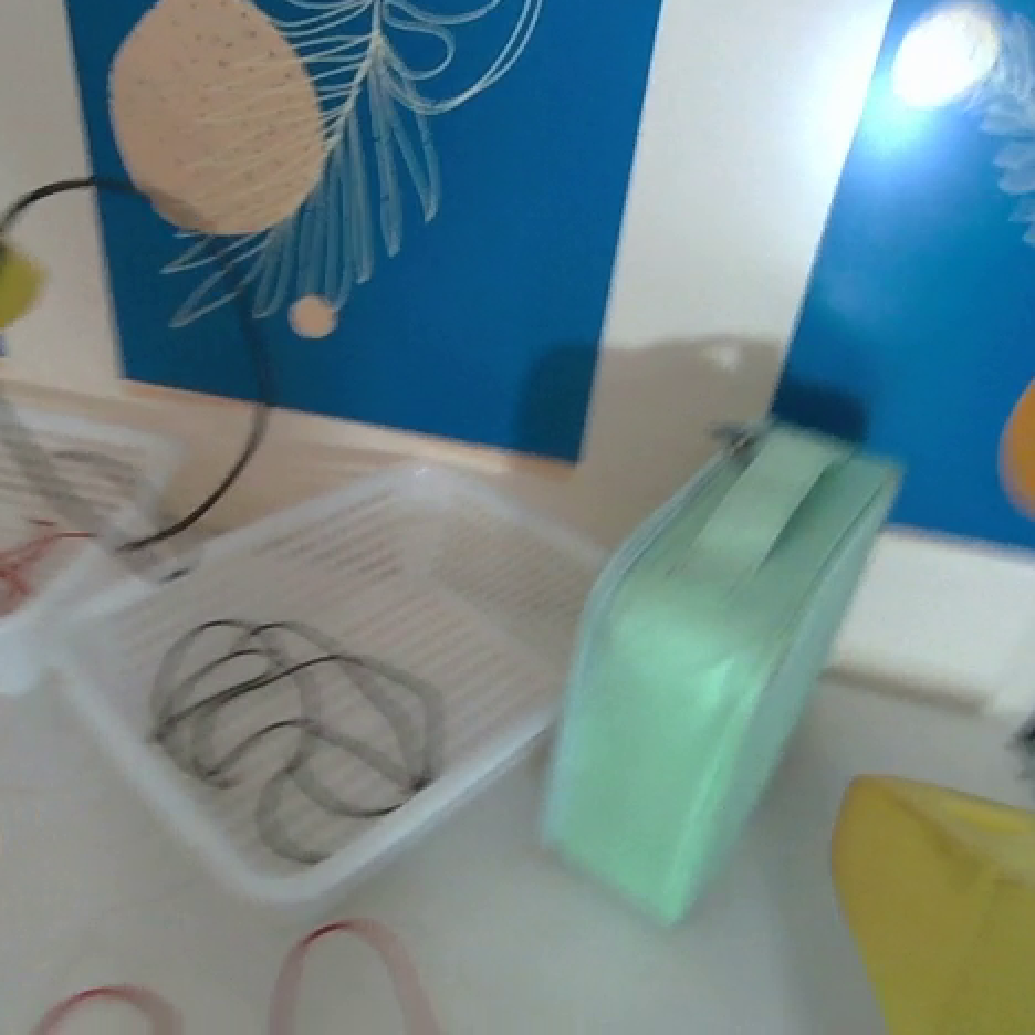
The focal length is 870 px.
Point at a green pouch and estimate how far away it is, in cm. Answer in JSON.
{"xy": [713, 615], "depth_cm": 40.2}
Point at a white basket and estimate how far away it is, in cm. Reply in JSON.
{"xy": [419, 569], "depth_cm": 74.5}
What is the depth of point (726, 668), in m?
0.39
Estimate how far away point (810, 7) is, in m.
0.49
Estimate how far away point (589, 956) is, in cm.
48.9
